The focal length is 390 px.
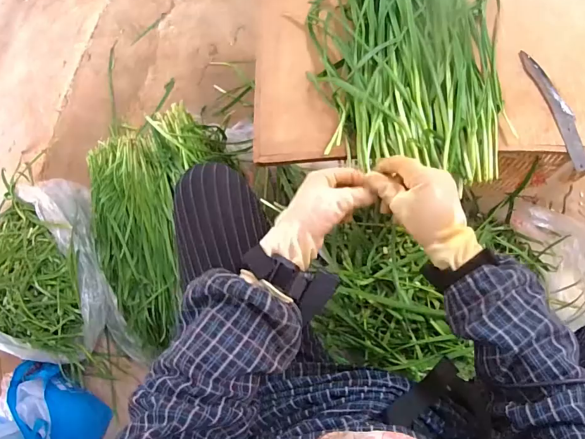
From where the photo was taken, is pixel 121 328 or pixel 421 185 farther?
pixel 121 328

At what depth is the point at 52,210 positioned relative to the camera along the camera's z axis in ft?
2.785

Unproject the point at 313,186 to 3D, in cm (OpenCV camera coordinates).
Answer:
(2.2, -3.6, 42.3)

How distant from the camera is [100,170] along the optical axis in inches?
33.88

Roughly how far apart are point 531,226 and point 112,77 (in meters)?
1.232

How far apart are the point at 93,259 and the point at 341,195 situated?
2.532 feet

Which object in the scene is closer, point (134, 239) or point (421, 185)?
point (421, 185)

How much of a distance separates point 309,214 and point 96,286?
0.746 m

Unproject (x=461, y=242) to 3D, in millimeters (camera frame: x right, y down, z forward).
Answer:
(164, 21, 352)

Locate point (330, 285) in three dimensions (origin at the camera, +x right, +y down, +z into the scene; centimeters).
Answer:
(3.9, 7.0, 40.6)

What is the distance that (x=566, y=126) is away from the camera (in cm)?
48.0

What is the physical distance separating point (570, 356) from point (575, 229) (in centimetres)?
40.8

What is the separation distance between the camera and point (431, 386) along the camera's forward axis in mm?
407

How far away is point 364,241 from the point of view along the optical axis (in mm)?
665

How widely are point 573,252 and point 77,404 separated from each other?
4.081ft

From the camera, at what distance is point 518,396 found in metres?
0.305

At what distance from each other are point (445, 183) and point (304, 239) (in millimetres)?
154

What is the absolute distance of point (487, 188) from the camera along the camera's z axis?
2.093 feet

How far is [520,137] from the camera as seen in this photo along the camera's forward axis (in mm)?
493

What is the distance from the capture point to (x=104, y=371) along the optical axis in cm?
94.1
